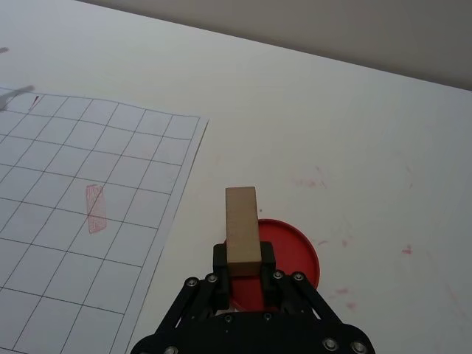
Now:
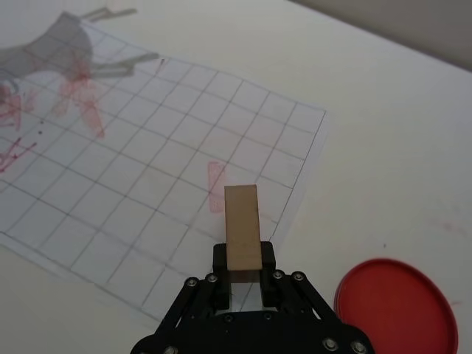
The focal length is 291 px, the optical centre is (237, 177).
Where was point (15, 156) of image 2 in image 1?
out of view
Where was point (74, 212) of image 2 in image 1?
out of view
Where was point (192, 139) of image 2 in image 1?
[69, 166]
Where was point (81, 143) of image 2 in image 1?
out of view
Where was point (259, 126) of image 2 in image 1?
[136, 143]
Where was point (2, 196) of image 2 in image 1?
out of view
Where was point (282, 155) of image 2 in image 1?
[159, 165]
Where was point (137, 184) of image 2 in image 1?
[10, 222]
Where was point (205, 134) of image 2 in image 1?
[82, 160]
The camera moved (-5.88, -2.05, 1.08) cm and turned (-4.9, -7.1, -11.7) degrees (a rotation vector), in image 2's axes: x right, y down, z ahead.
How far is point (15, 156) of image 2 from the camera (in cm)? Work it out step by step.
Match in image 1: out of view, so can't triangulate
Depth by eye: about 20.3 cm
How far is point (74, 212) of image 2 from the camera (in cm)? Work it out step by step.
Match in image 1: out of view, so can't triangulate
Depth by eye: about 18.7 cm
